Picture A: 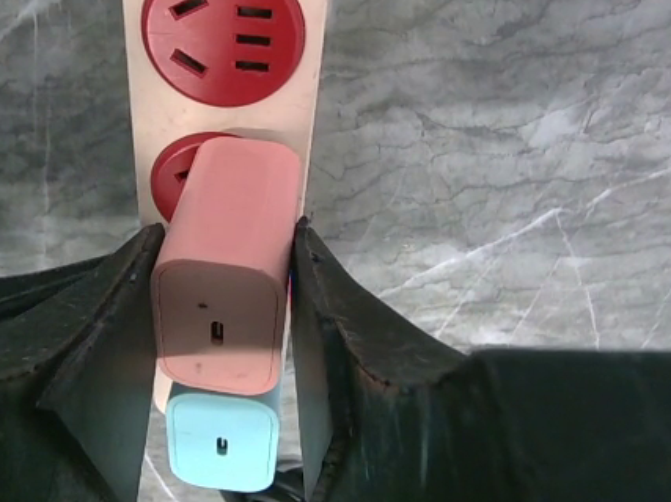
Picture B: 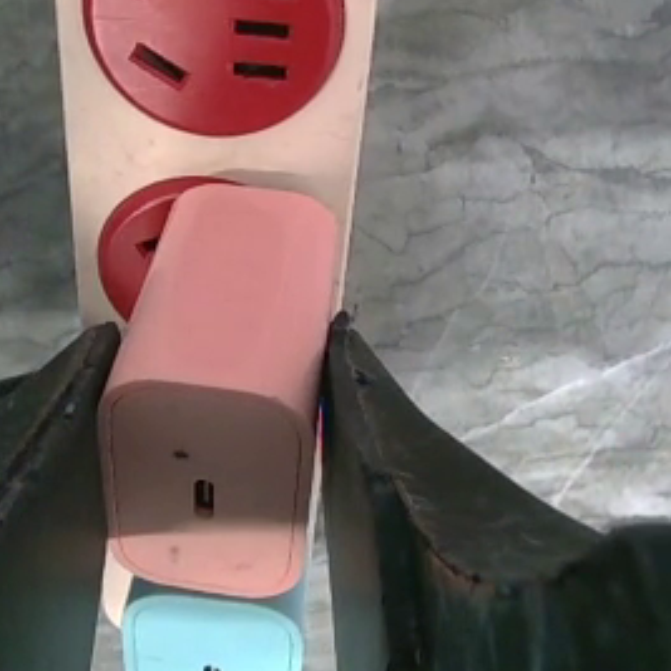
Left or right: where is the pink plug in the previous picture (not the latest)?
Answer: left
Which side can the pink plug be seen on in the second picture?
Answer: left
